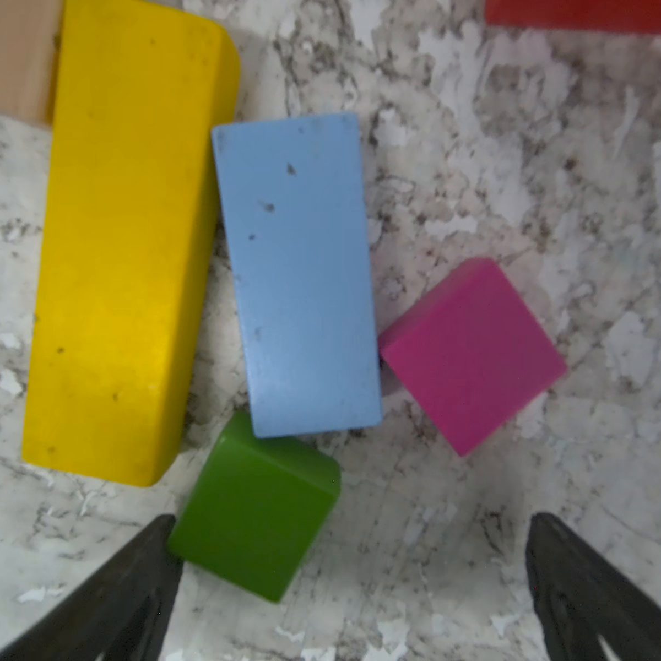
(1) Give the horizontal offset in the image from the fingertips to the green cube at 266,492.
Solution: 18 mm to the left.
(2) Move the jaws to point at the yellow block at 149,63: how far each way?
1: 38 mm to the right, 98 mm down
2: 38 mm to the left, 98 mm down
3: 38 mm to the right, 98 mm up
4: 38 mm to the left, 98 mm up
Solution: 4: 38 mm to the left, 98 mm up
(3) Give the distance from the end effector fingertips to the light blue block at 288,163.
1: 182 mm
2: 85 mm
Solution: 2: 85 mm
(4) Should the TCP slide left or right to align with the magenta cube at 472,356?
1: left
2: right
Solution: 2: right
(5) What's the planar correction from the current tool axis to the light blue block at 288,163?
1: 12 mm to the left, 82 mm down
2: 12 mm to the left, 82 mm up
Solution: 2: 12 mm to the left, 82 mm up
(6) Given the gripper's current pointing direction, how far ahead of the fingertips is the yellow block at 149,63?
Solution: 21 mm.
